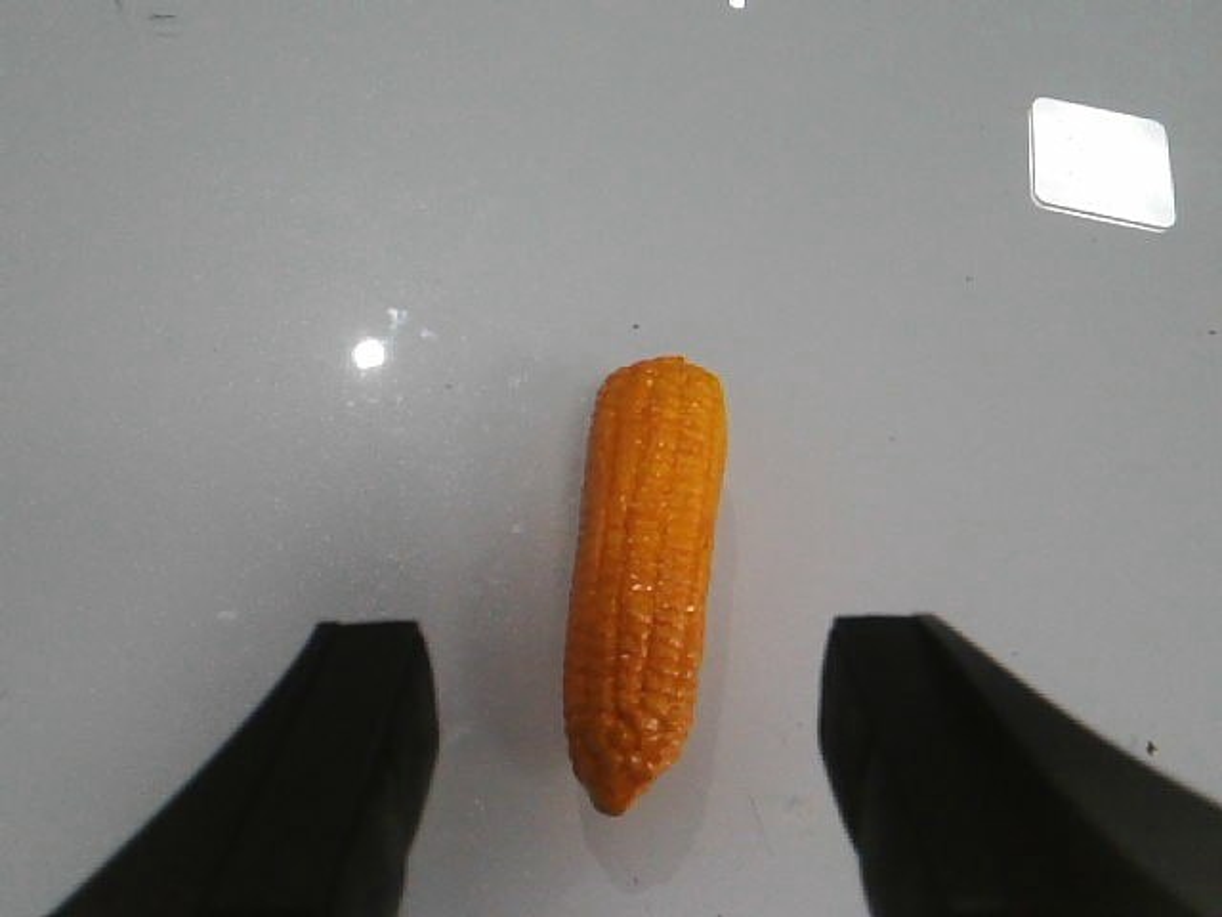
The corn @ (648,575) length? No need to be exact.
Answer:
From one end to the other, the corn @ (648,575) is roughly 14 centimetres.
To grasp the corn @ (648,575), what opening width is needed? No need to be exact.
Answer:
The span of the corn @ (648,575) from edge to edge is 4 centimetres.
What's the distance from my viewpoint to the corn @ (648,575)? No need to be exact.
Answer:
The corn @ (648,575) is at a depth of 26 centimetres.
